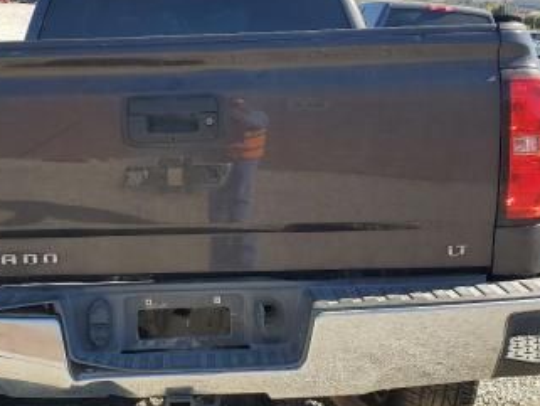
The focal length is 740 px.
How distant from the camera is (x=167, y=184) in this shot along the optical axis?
2.31m

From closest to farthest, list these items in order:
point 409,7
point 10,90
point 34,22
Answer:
point 10,90
point 34,22
point 409,7

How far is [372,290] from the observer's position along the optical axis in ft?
7.90

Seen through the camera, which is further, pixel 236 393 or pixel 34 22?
pixel 34 22

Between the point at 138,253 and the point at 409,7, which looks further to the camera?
the point at 409,7

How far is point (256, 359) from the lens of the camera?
2335 mm

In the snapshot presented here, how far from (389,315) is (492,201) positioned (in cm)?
51

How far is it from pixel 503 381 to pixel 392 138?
87.7 inches

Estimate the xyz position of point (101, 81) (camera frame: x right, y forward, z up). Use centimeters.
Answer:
(-53, 228, 38)

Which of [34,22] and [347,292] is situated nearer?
[347,292]

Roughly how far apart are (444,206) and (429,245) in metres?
0.14

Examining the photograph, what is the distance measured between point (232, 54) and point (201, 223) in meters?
0.54

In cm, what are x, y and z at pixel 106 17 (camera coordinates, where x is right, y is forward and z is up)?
(-84, 370, 95)

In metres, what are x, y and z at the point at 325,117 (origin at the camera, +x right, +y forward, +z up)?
(0.17, 2.35, 0.27)

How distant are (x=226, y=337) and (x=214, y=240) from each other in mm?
331

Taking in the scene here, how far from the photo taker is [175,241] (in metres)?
2.37

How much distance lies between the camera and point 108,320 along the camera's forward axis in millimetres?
2346

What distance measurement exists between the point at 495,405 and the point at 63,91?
8.99 ft

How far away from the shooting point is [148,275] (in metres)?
2.40

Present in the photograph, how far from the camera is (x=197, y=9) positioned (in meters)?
3.70

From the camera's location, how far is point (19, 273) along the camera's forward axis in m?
2.33

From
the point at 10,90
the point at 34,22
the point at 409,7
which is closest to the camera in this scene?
the point at 10,90

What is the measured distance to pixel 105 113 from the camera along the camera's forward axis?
2266 mm
